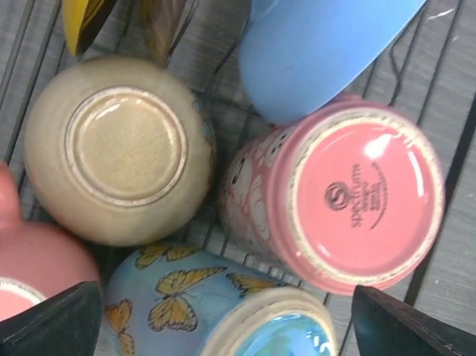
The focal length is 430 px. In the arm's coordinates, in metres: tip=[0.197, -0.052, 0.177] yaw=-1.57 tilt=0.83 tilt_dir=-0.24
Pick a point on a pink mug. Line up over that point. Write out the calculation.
Pink mug: pixel (331, 206)
Going straight down, the gripper lands at: (193, 271)
Error right in the image ≈ 0.053 m
Error up in the image ≈ 0.031 m
Image right, in the arm's axes = (cos(yaw), sin(yaw)) = (cos(-1.57), sin(-1.57)) = (0.001, -1.000)
Image up, in the arm's axes = (-sin(yaw), cos(yaw)) = (1.000, 0.001)
Move = error right × image right + error up × image up = 0.053 × (0.001, -1.000) + 0.031 × (1.000, 0.001) = (0.031, -0.053) m
New position = tip + move = (0.197, -0.052) + (0.031, -0.053) = (0.228, -0.105) m
Length of the move = √(0.031² + (-0.053)²) = 0.061 m
Lined up to begin with (within 0.02 m)? 0.061 ≥ 0.02, so no
